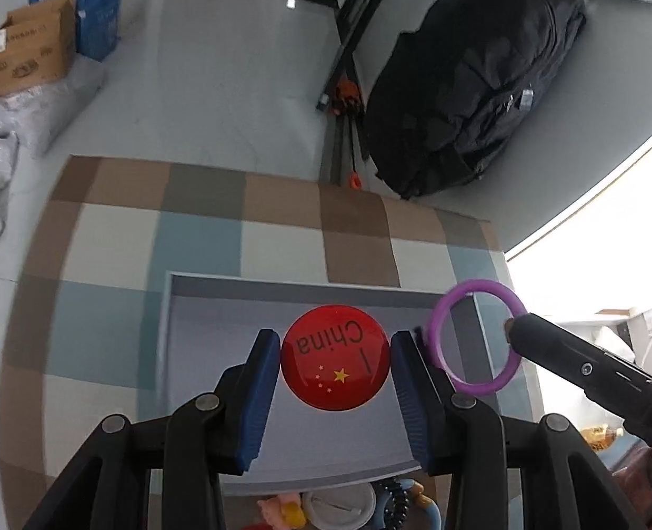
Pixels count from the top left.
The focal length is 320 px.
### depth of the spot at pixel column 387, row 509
15 centimetres

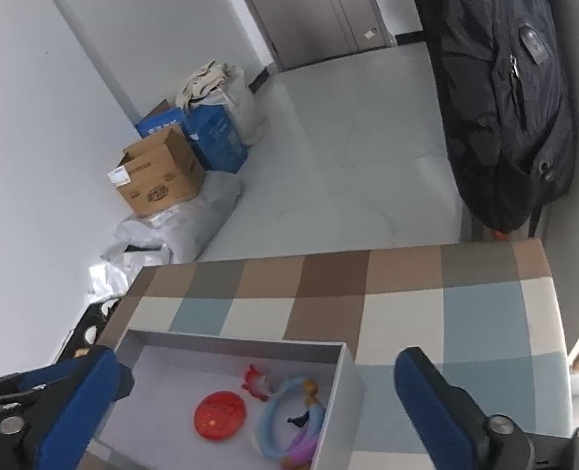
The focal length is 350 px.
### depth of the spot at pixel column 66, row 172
100 centimetres

